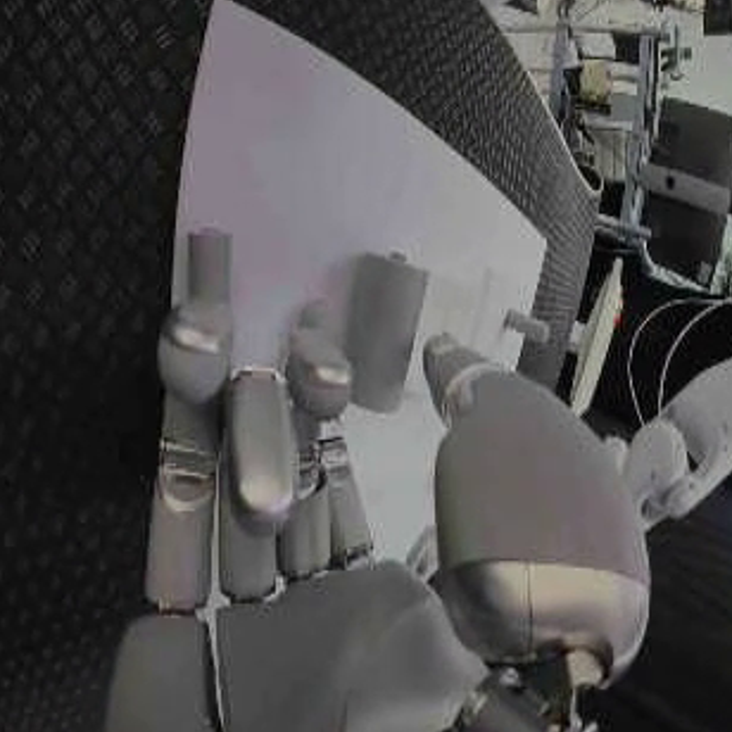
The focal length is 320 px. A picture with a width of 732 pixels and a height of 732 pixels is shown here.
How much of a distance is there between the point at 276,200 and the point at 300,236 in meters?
0.017

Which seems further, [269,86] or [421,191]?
[421,191]

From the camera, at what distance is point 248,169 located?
107mm

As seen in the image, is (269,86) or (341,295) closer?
(269,86)

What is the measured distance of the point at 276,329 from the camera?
13.6 centimetres

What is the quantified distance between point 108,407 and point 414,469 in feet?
0.719

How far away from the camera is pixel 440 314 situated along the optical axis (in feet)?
0.715

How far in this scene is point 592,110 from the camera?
92.8cm

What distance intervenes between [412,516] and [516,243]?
0.771ft

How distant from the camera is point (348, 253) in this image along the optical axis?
0.493 feet

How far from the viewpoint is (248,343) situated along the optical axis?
5.01 inches

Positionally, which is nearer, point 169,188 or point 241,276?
point 169,188

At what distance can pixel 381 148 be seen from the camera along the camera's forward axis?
0.145 m

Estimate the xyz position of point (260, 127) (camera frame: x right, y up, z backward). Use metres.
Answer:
(-0.040, 0.072, -0.104)

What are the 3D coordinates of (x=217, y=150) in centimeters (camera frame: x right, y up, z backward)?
(-5.2, 6.1, -9.6)

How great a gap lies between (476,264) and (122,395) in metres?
0.235

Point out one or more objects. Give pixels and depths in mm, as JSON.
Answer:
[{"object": "board", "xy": [288, 167], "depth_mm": 117}]

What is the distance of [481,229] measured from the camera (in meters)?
0.228
